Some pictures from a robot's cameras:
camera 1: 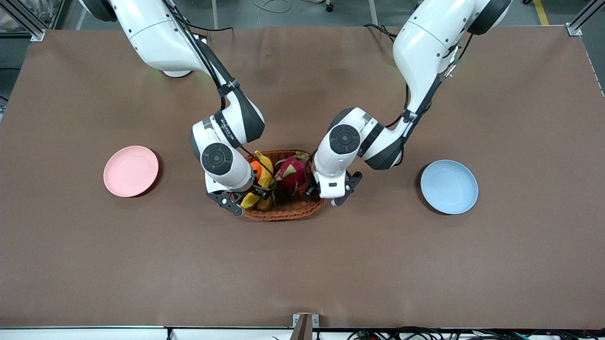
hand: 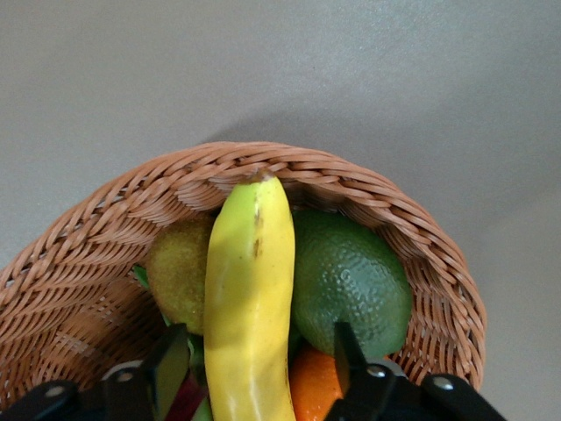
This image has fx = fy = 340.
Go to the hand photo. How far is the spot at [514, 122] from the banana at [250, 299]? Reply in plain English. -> Around 199 mm, point to point.
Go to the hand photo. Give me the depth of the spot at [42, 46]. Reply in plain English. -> 200 mm.
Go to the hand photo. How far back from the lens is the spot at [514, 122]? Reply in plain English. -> Roughly 213 mm from the viewpoint.
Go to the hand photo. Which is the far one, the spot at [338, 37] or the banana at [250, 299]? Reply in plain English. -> The spot at [338, 37].
